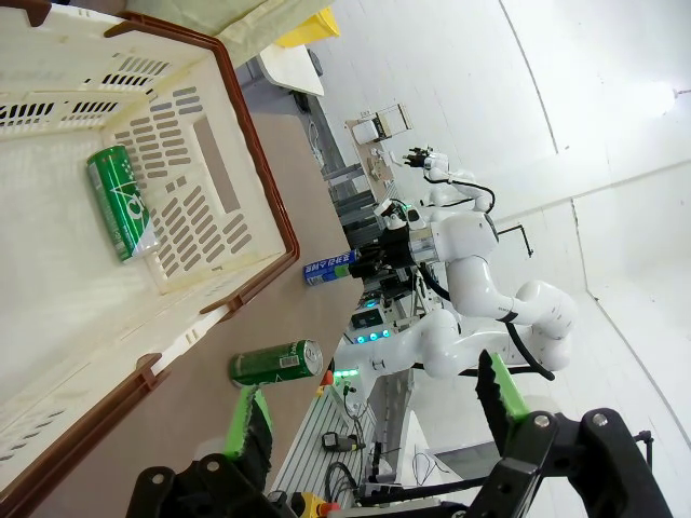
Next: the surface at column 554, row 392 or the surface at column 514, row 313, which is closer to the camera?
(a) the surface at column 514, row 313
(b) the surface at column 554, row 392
(a)
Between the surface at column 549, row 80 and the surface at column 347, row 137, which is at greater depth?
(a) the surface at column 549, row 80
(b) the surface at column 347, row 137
(b)
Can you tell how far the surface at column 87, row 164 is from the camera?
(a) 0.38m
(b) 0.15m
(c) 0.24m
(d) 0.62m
(a)
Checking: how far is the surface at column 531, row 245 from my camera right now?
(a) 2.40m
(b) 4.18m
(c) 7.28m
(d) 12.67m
(b)
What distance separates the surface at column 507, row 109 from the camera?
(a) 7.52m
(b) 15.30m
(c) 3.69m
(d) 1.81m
(c)
